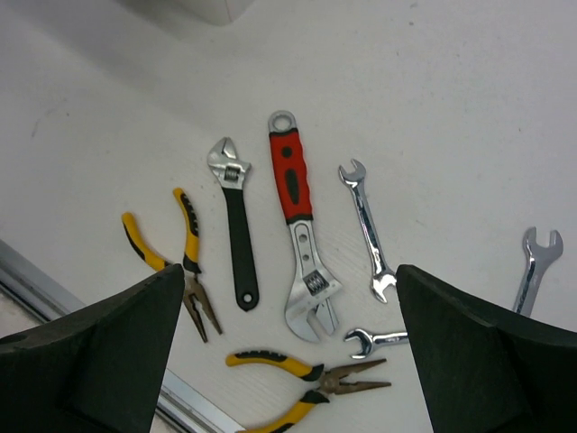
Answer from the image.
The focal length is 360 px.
How far is it from the fingertips to the red-handled adjustable wrench at (315, 284) in m?

0.213 metres

whats the distance gripper tips -> the black-handled wrench at (231, 170)
Measure in m.

0.260 metres

What lateral offset separates the silver wrench at (383, 275) from the gripper's fingertips in m?

right 0.097 metres

Along the direction of approach, how far does the silver wrench at (383, 275) lie ahead of the tips in m?

0.118 metres

